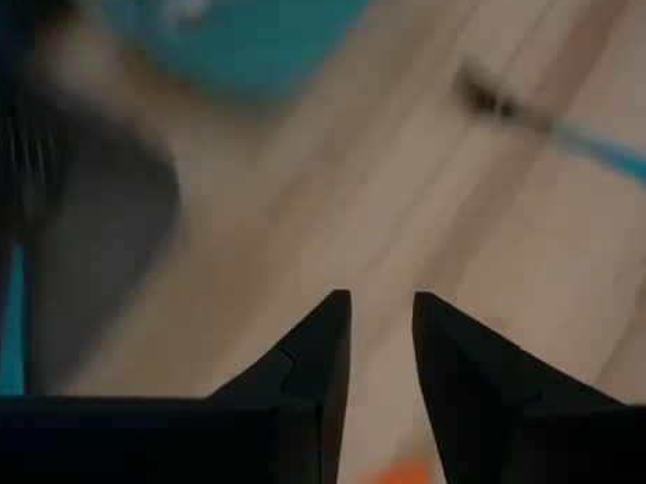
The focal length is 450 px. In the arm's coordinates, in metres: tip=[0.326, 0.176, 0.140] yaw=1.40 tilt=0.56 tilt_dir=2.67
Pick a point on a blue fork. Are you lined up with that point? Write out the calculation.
Blue fork: at (568, 130)
Where the gripper would land: (321, 319)
Offset right in the picture ~ 0.165 m
Offset up in the picture ~ 0.123 m
Picture right, in the arm's axes = (cos(yaw), sin(yaw)) = (cos(1.40), sin(1.40)) = (0.170, 0.985)
Picture up, in the arm's axes = (-sin(yaw), cos(yaw)) = (-0.985, 0.170)
Move = offset right * picture right + offset up * picture up = 0.165 * (0.170, 0.985) + 0.123 * (-0.985, 0.170) = (-0.093, 0.183) m
New position = tip + move = (0.326, 0.176) + (-0.093, 0.183) = (0.233, 0.359) m
Distance to move = sqrt((-0.093)**2 + 0.183**2) = 0.205 m
Lined up (within 0.02 m)? 0.205 >= 0.02, so no
